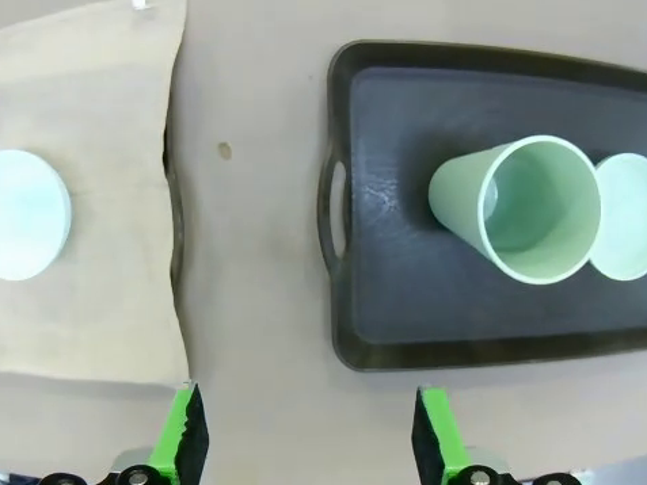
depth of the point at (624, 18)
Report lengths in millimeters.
roughly 414 millimeters
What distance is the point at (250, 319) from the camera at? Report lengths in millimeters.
roughly 446 millimeters
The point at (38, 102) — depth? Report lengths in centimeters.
roughly 39.4 centimeters
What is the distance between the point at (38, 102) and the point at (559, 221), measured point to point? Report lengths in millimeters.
roughly 451 millimeters
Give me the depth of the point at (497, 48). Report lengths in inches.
roughly 15.4 inches
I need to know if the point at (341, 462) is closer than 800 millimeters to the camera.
yes
